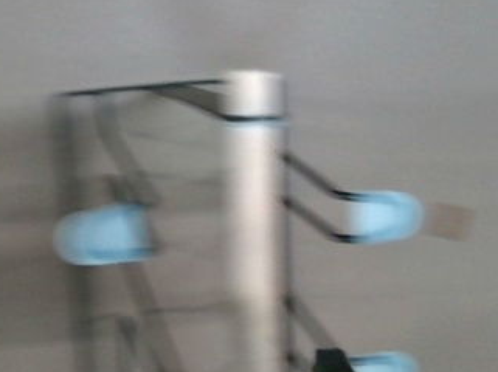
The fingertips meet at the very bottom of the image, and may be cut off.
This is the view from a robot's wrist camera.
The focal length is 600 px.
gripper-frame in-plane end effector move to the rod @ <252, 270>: Right by 4 centimetres / up by 1 centimetre
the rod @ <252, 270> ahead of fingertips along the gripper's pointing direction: 6 centimetres
